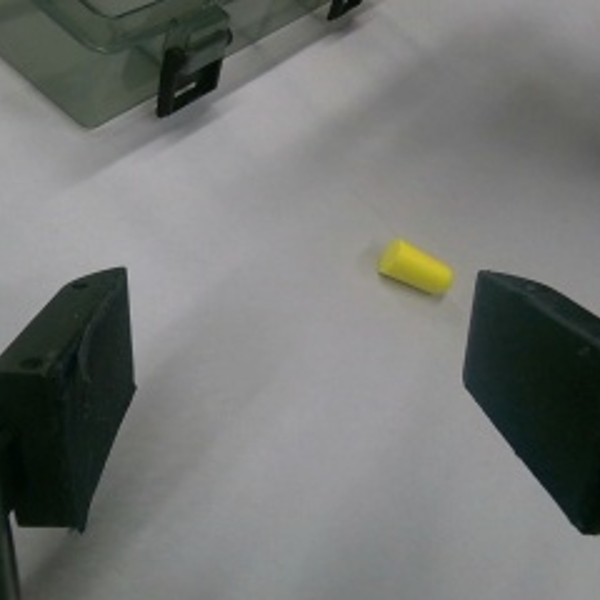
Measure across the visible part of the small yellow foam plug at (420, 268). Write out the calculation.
Real size ≈ 2.4 cm
Endpoints: (383, 253), (450, 281)
Size in pixels = √((450 − 383)² + (281 − 253)²) = 73 px
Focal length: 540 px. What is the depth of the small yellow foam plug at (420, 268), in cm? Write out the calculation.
Distance = focal length × real size / size in pixels = 540 × 2.4 / 73 = 17.8 cm
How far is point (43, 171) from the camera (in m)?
0.159
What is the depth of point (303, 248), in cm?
18.0
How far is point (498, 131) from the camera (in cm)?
26.0
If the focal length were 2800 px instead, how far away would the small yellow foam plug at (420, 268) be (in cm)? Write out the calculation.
Distance = focal length × real size / size in pixels = 2800 × 2.4 / 73 = 92.1 cm
